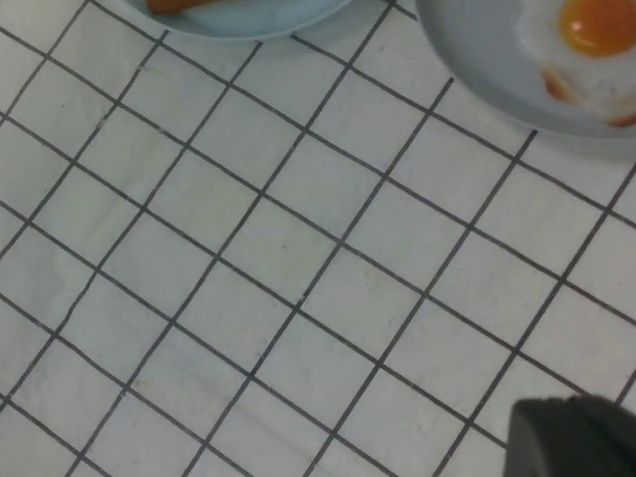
What's the distance from my viewpoint to the spot at <183, 395>? I need it in centimeters. Format: JSON
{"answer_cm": 39.0}
Please tell me the depth of the spot at <194, 120> as seen from the camera. I need it in centimeters. Format: JSON
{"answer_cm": 42.4}
Check whether the distance from the camera to the spot at <4, 320> is below 80 cm. Format: JSON
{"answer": true}
distance camera the spot at <96, 229>
I need it in centimeters. Format: JSON
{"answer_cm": 41.4}
What's the as-the-crow-flies distance from the spot at <51, 469> to the spot at <194, 120>? I need it in centimeters. Format: JSON
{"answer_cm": 19.2}
Depth estimate for the spot at <51, 469>, please. I need it in centimeters. Format: JSON
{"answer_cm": 38.5}
Estimate depth: the spot at <455, 438>. I need it in centimeters. Format: JSON
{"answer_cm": 37.7}
